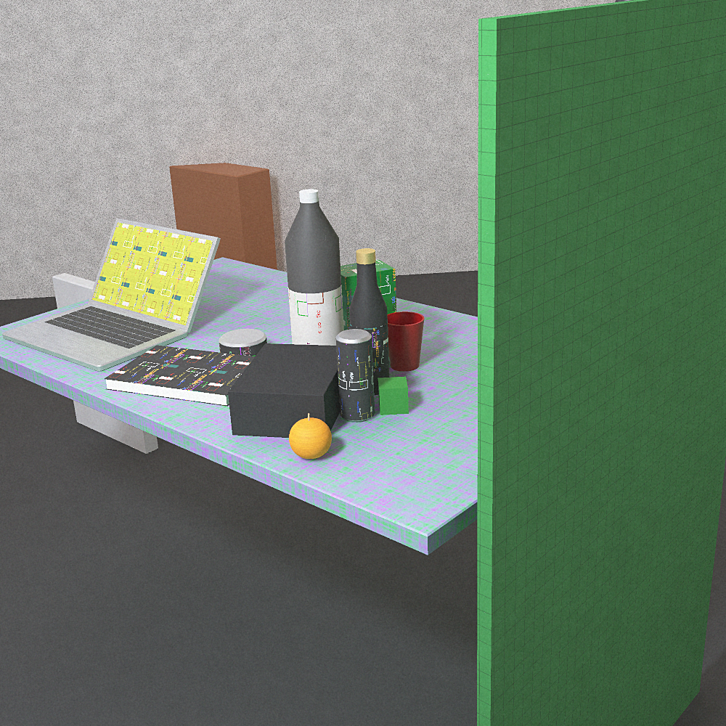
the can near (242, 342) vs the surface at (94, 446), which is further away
surface at (94, 446)
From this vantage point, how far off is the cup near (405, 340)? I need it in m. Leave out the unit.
1.61
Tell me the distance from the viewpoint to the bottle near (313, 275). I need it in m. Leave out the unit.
1.55
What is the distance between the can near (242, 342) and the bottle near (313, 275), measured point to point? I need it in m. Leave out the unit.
0.23
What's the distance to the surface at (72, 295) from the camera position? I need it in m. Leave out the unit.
2.80
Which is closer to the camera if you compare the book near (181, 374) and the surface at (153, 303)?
book near (181, 374)
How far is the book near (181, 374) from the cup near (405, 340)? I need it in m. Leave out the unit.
0.38
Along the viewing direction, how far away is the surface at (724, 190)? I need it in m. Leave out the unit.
1.37
